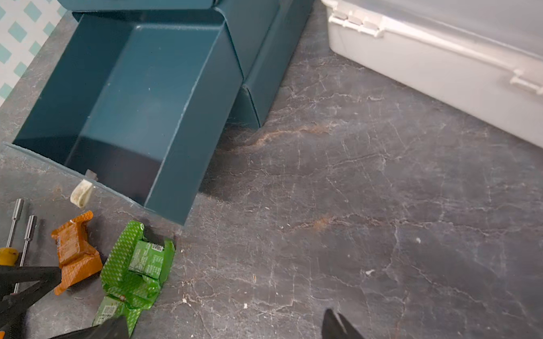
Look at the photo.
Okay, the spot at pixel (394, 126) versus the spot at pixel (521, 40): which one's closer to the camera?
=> spot at pixel (521, 40)
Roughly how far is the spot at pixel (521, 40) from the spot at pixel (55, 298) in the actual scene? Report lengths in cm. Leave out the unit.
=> 49.4
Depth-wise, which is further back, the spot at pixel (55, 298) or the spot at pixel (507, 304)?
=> spot at pixel (55, 298)
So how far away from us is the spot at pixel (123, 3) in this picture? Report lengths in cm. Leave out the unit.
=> 22.2
